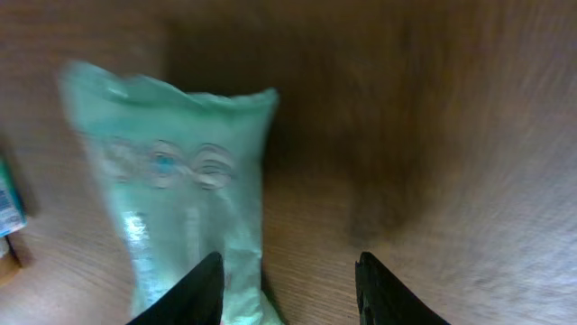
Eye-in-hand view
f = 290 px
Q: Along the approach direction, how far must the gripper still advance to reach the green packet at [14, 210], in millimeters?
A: 134 millimeters
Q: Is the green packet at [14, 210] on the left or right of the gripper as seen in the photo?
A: Left
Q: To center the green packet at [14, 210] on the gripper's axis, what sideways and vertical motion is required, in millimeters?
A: 232 millimeters left and 70 millimeters down
